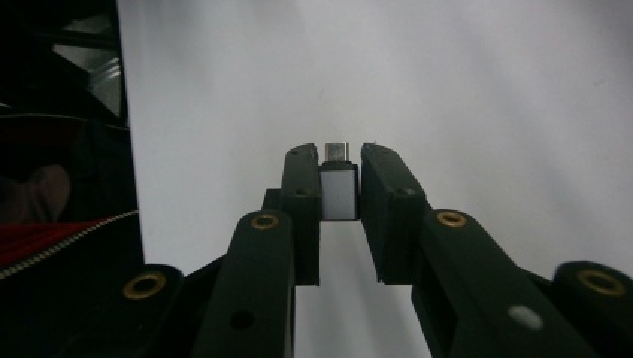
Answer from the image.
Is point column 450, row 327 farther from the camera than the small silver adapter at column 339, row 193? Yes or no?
no
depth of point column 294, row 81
Estimated at 0.192 meters.
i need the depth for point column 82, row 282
0.189 meters, roughly.
